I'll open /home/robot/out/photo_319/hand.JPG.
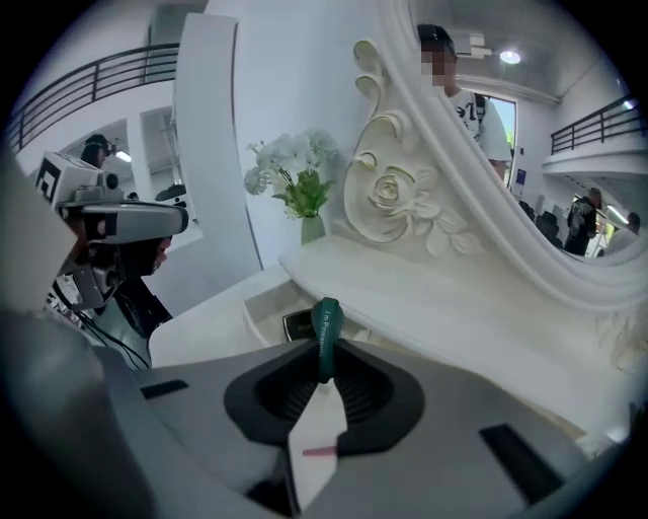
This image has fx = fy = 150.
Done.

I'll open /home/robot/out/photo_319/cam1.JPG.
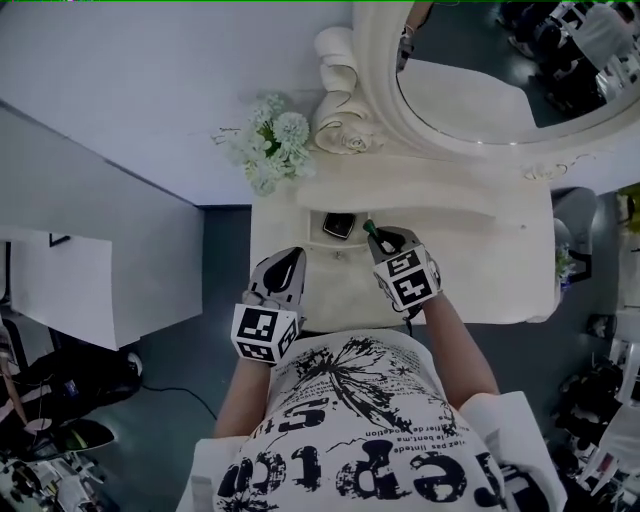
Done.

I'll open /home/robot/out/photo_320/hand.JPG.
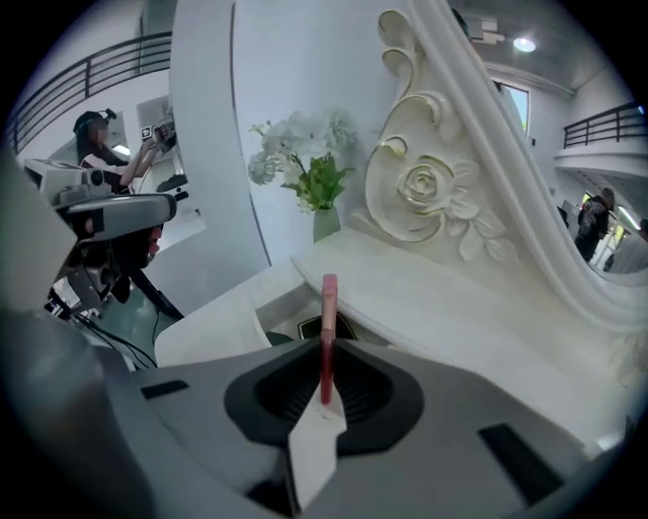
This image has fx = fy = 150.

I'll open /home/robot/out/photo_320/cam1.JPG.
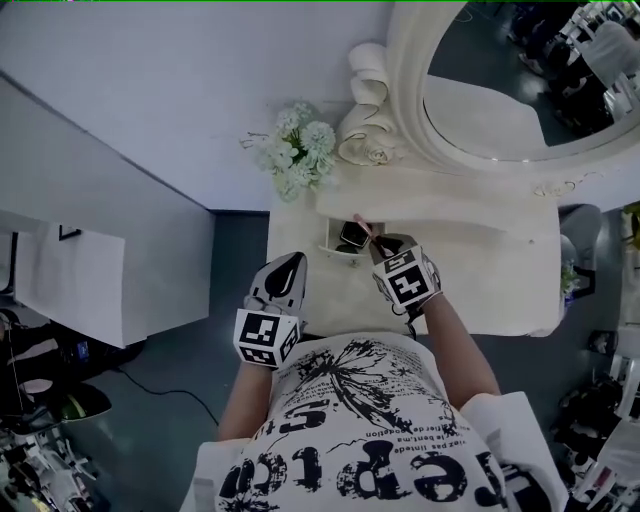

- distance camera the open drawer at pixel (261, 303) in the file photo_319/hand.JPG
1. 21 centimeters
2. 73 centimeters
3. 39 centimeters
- 1
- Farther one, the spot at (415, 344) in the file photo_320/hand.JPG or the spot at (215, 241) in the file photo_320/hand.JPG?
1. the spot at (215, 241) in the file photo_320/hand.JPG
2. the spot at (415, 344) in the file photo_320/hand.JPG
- 1
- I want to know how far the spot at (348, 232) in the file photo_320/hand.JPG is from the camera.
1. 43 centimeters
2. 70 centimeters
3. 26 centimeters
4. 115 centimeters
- 3
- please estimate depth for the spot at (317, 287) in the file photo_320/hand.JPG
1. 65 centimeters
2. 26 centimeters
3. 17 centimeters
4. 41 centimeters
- 3
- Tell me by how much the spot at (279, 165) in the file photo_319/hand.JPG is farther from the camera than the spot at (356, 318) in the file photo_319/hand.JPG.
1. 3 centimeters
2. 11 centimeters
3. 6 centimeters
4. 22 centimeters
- 1
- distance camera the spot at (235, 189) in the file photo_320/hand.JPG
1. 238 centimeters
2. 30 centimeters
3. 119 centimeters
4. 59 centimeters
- 4
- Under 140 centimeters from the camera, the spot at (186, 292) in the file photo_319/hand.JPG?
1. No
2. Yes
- 2
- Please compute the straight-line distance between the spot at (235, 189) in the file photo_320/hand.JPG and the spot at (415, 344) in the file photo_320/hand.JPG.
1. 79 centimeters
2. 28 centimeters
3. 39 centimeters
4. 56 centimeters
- 1
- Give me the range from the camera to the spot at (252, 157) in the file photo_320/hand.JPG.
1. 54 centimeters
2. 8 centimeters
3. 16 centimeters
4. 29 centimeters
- 3
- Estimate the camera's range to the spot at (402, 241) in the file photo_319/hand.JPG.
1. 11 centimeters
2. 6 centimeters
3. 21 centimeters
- 3
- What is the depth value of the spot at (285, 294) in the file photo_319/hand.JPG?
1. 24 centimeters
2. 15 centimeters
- 1
